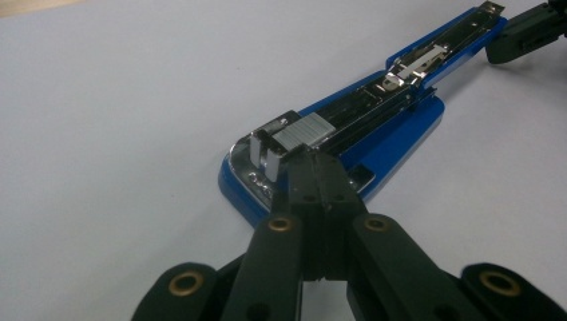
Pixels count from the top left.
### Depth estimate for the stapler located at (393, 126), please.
150 mm

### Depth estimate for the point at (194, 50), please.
201 mm

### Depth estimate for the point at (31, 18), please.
207 mm

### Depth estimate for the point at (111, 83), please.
171 mm

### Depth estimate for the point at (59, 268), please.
105 mm

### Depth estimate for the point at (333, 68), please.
202 mm

